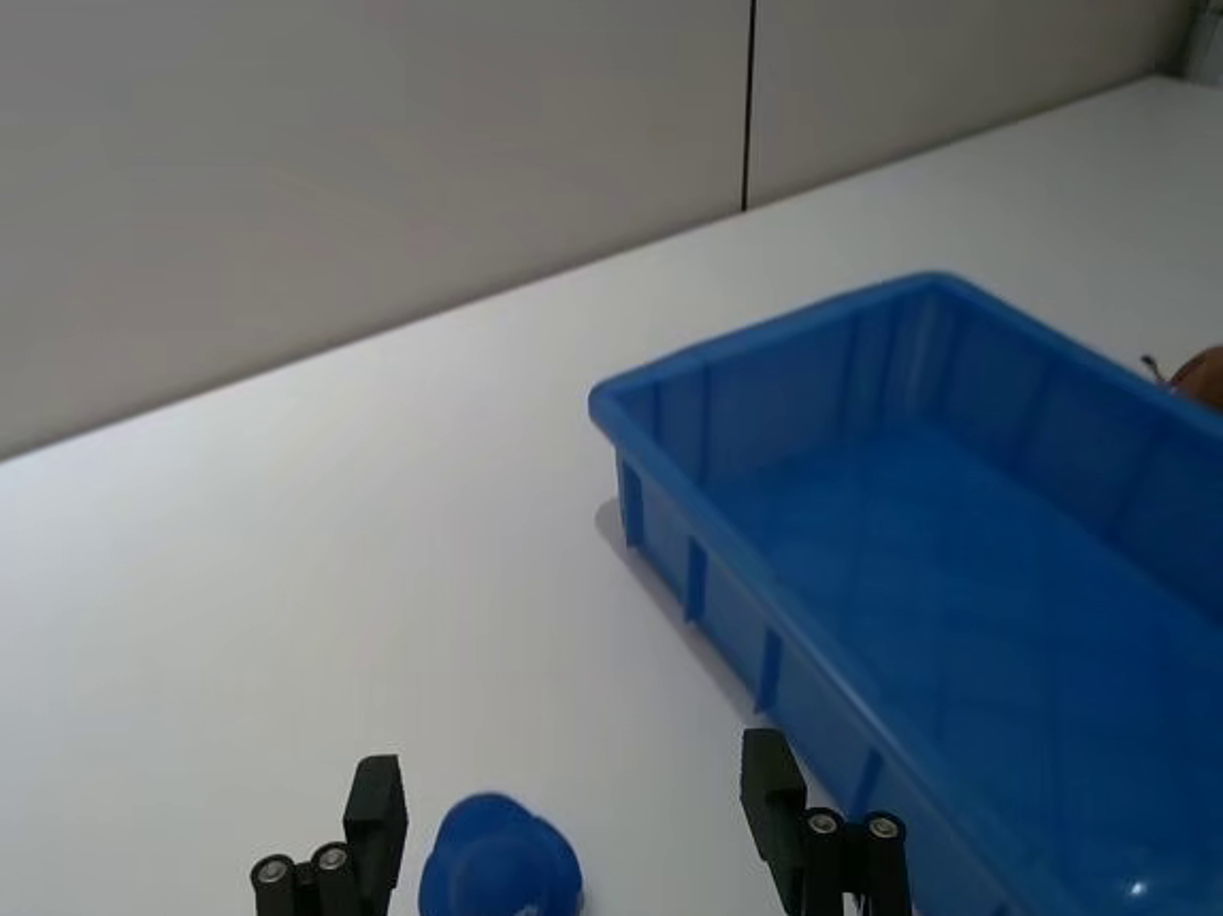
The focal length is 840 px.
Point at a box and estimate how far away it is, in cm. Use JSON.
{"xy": [797, 337], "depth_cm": 34.7}
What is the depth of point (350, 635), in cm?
34.0
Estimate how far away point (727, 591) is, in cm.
28.6
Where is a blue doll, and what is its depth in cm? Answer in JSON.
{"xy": [495, 887], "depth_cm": 22.3}
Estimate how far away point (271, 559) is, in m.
0.376
